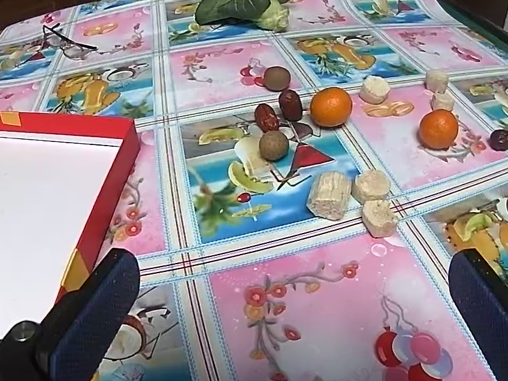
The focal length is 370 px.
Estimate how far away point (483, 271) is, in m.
0.09
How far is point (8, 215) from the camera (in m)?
0.20
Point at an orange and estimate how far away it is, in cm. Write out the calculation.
Location: (330, 107)
Endpoints: (309, 107), (351, 107)
Span in the image = 351 - 309 = 42 px
Real span: about 3.3 cm
Depth = focal length * real span / span in the image = 370 * 3.3 / 42 = 29.1 cm
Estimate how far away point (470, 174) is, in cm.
26.4
